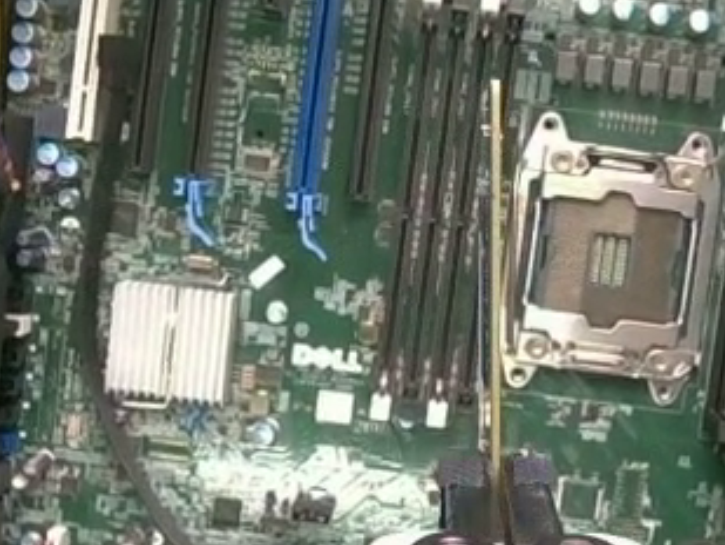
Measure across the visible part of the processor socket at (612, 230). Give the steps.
True span ≈ 8.4 cm
Opposite edges: (597, 372), (622, 148)
Span in the image = √((622 - 597)² + (372 - 148)²) = 225 px
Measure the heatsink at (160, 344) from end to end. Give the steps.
True span ≈ 4.5 cm
Opposite edges: (109, 340), (231, 350)
Span in the image = √((231 - 109)² + (350 - 340)²) = 122 px
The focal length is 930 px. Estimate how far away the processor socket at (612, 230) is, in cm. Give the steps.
Distance = focal length × true span / span in the image = 930 × 8.4 / 225 = 34.7 cm
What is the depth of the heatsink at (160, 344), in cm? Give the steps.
Distance = focal length × true span / span in the image = 930 × 4.5 / 122 = 34.3 cm
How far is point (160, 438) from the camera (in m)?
0.348
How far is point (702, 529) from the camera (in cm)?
35.2
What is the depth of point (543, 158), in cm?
34.4
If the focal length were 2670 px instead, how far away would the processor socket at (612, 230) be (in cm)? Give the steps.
Distance = focal length × true span / span in the image = 2670 × 8.4 / 225 = 99.7 cm
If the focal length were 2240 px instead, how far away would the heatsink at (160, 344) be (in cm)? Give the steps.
Distance = focal length × true span / span in the image = 2240 × 4.5 / 122 = 82.6 cm
